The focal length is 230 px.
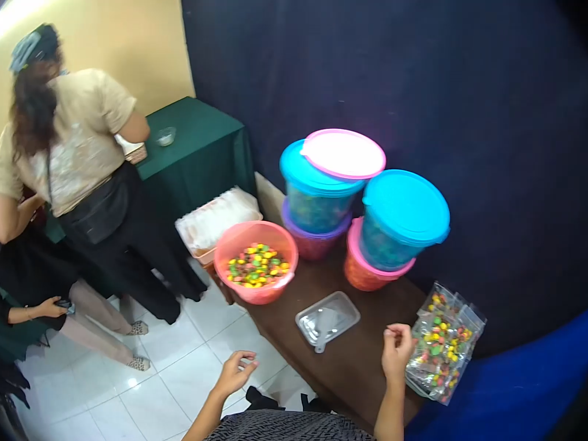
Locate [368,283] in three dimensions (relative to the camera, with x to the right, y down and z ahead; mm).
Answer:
(221, 186, 627)

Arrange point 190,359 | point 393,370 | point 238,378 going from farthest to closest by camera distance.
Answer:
point 190,359 > point 238,378 > point 393,370

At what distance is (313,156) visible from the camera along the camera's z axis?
1.702 ft

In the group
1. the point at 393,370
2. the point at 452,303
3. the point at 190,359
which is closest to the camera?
the point at 393,370

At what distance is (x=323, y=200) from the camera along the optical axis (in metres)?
0.537

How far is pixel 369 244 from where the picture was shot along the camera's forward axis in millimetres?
523

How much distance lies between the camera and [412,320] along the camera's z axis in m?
0.557

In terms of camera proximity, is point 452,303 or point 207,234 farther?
point 207,234

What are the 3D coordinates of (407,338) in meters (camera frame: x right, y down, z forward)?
(0.206, 0.212, 0.327)

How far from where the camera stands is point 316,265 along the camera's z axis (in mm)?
734

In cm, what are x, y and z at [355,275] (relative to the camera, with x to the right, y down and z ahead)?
(18.6, 16.6, 64.6)

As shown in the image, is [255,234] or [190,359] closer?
[255,234]

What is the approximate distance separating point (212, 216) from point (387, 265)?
26.08 inches

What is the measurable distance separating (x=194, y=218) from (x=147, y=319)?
0.870m

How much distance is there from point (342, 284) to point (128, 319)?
1.357m

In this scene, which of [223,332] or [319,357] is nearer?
[319,357]

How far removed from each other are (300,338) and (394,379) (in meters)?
0.319

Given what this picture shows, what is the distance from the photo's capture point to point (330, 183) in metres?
0.492

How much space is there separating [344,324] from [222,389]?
1.291 feet

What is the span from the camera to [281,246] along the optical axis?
737mm

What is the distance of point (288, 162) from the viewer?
0.522m

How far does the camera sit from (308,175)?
19.85 inches

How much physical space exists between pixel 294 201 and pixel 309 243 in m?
0.180
